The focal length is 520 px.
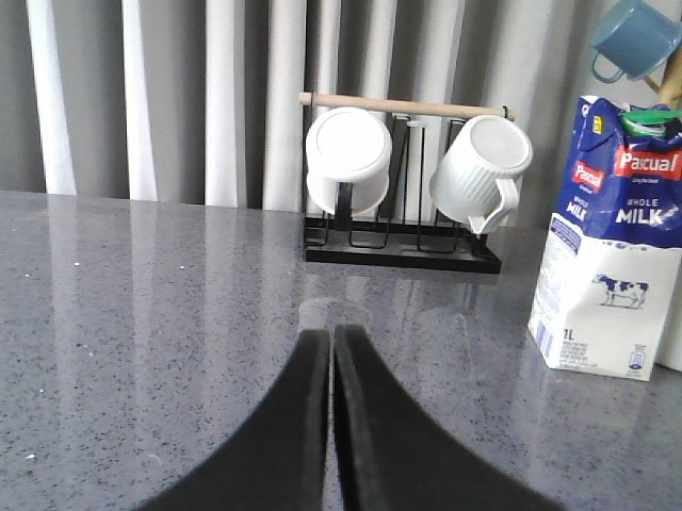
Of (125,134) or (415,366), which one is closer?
(415,366)

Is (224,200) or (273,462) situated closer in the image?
(273,462)

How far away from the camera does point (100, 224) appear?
638 mm

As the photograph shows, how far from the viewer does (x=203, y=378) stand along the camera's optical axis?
1.168ft

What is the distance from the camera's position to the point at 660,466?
0.31 metres

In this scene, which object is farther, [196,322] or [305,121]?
[305,121]

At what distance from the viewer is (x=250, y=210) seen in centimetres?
75.1

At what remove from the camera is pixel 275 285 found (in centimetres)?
50.9

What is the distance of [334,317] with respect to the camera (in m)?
0.46

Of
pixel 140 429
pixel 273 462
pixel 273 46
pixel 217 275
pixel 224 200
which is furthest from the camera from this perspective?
pixel 224 200

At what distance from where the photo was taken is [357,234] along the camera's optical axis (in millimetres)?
671

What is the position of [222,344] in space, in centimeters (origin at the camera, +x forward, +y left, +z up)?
(39.9, 9.1, -8.6)

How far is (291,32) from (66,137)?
335mm

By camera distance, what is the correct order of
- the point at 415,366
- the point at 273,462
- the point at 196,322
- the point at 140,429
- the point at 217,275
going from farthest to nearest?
1. the point at 217,275
2. the point at 196,322
3. the point at 415,366
4. the point at 140,429
5. the point at 273,462

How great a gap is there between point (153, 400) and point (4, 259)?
0.29 m

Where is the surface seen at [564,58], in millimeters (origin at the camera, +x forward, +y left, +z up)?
(766, -324, 254)

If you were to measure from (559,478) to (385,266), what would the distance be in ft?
1.03

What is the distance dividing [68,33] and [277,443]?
0.75 meters

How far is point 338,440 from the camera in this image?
9.3 centimetres

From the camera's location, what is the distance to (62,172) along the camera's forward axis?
73.2 centimetres

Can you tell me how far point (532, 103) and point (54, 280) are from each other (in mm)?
628

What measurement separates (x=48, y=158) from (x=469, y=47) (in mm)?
602

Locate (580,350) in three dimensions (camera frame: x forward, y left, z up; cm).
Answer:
(39.8, -18.0, -9.0)
